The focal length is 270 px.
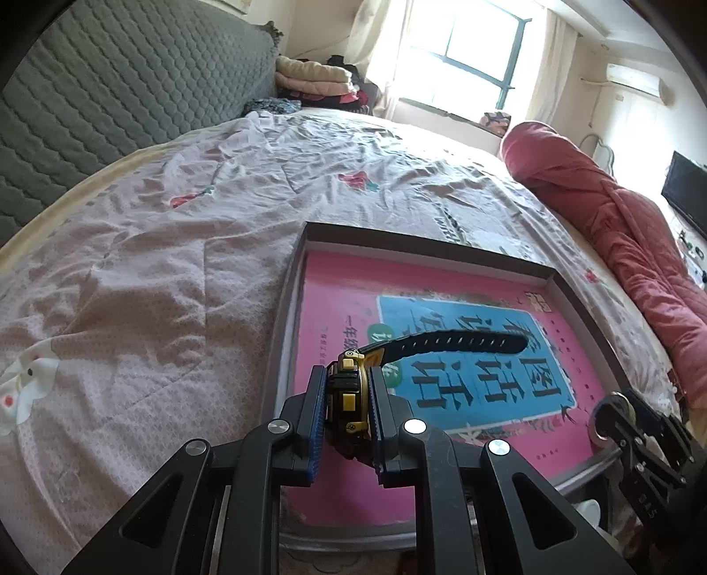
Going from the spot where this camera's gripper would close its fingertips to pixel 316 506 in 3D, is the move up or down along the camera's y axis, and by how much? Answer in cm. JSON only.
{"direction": "down", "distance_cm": 5.8}

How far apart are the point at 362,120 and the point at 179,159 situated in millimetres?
1036

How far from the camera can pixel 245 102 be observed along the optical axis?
931mm

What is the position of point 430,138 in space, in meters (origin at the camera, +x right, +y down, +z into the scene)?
(0.376, -0.762, 1.056)

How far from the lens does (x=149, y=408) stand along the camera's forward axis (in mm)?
111

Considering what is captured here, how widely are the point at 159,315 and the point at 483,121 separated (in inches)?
125.51

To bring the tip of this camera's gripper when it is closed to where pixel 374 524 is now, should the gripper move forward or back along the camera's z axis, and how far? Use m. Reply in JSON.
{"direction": "back", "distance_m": 0.035}

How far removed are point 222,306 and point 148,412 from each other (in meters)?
0.09

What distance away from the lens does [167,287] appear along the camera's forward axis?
0.16m

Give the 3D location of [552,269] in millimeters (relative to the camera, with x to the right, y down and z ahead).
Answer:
(252, -42, 268)

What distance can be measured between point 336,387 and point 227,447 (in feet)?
0.16

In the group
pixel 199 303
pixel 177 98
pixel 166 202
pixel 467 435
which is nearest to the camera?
pixel 467 435

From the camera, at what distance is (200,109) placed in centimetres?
63.4

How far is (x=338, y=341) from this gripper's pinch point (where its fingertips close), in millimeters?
46

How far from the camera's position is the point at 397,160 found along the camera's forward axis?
1.754 feet

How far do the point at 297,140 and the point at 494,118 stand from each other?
2780mm

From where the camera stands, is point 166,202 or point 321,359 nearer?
point 321,359

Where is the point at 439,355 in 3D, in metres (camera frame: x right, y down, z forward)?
(0.063, 0.036, 0.179)

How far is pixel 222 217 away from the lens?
0.25 m

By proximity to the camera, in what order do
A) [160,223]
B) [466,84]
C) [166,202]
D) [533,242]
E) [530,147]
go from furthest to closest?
[466,84], [530,147], [533,242], [166,202], [160,223]

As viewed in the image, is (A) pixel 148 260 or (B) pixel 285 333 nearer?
(B) pixel 285 333

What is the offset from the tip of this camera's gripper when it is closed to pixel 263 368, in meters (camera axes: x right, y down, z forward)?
(-0.050, 0.003, 0.021)

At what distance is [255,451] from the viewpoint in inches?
2.47

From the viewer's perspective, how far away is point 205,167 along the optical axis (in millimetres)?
358

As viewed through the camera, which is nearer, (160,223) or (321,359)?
(321,359)

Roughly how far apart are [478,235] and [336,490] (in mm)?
382

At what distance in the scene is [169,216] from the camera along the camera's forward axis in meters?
0.22
